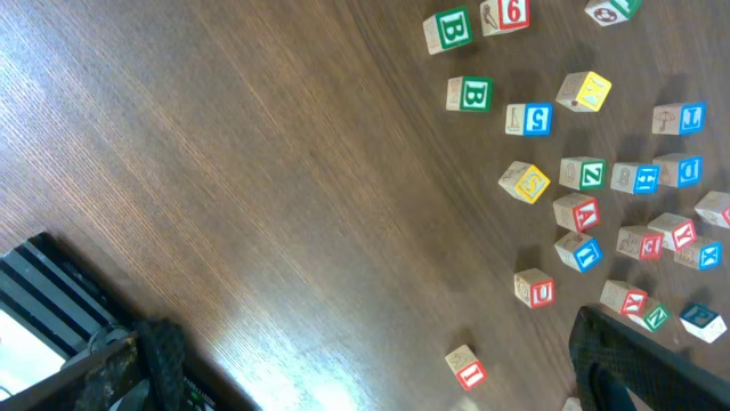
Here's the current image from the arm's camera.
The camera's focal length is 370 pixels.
I need the cube near (586, 87) lined up with the gripper without moving the gripper. Should I move it left or right, as it appears in the image?
left
Quick question: if the gripper goes left, does it move away from the block near (522, 180)? Yes or no?
Yes
